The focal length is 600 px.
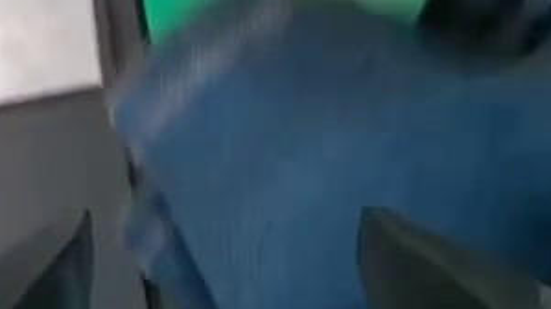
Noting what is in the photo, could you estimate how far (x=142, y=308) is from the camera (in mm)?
202

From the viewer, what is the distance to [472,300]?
0.080 meters

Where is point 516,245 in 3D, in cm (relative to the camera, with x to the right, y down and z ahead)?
(6.9, 2.6, 18.8)

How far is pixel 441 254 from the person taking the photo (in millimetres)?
89

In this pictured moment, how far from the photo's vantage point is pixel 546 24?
179 mm

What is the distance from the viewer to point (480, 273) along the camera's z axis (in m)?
0.083

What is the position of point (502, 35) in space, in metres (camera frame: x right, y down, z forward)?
(0.062, -0.033, 0.178)

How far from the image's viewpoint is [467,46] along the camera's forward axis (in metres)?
0.182

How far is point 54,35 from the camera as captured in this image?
1269mm

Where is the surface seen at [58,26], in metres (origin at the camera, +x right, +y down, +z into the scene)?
(-0.488, -0.288, 1.279)

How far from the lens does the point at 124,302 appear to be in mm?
203

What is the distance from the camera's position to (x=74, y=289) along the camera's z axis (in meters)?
0.085
